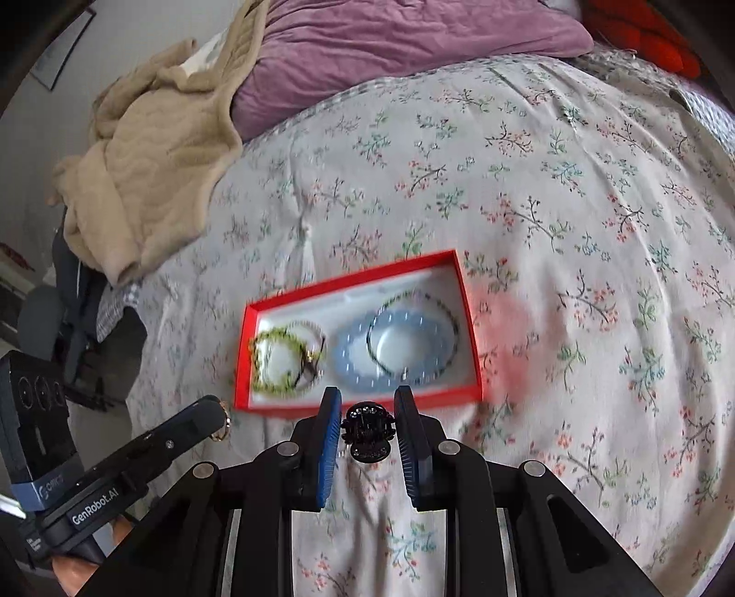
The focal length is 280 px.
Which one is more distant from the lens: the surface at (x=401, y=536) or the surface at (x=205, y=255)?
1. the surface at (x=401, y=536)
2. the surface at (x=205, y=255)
2
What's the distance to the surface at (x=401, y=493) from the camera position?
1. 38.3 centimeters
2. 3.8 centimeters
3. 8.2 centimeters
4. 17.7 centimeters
4
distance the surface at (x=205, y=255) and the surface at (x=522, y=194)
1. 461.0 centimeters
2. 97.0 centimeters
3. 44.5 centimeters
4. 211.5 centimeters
3
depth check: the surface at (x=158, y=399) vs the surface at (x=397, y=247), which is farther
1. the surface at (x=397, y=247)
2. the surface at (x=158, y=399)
2
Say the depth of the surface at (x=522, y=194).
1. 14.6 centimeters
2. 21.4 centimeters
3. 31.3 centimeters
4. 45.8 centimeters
2
